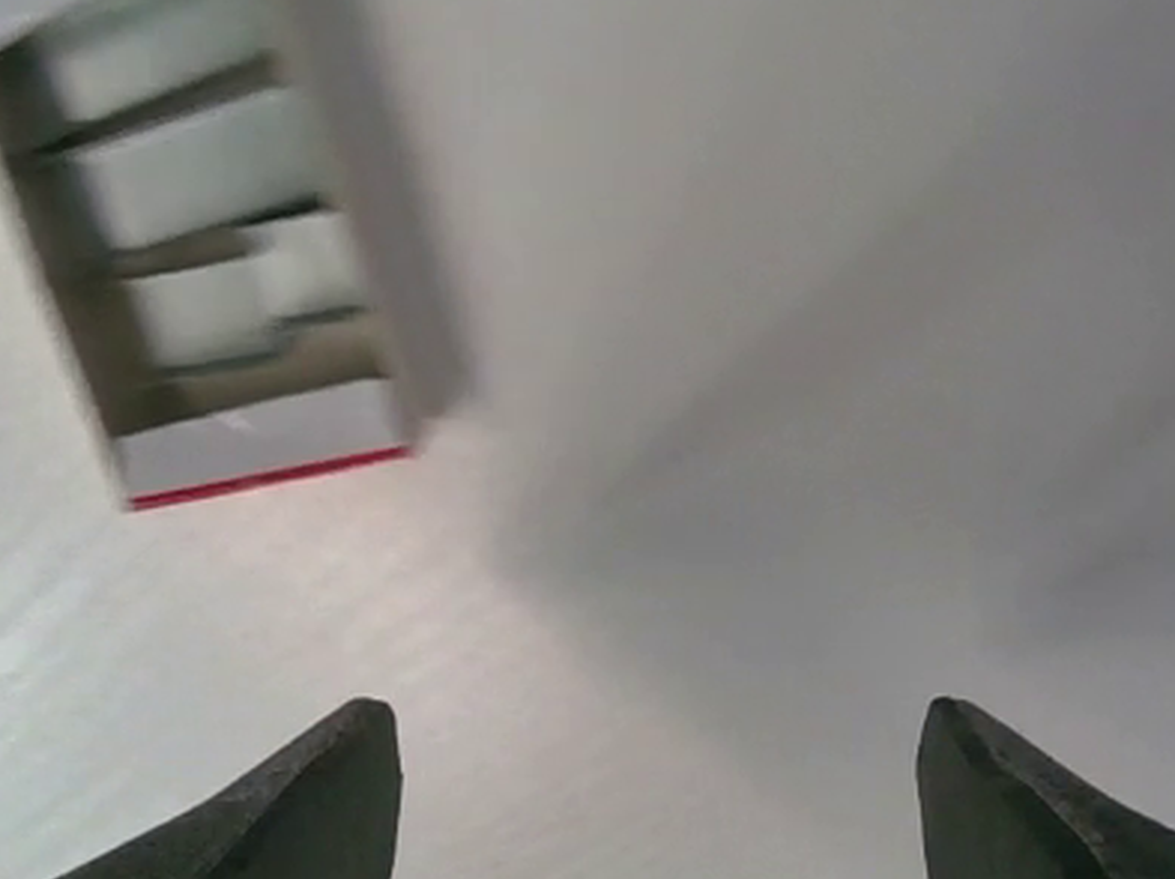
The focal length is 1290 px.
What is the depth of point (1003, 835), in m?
0.113
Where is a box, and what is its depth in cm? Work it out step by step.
Location: (136, 7)
Edges: (15, 205), (366, 52)
Apparent span = sqrt((366 - 15)^2 + (205 - 52)^2) = 383 px
True span: about 4.4 cm
Distance from the camera = focal length * true span / apparent span = 1290 * 4.4 / 383 = 14.8 cm
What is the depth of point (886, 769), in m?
0.173
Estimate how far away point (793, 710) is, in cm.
17.1
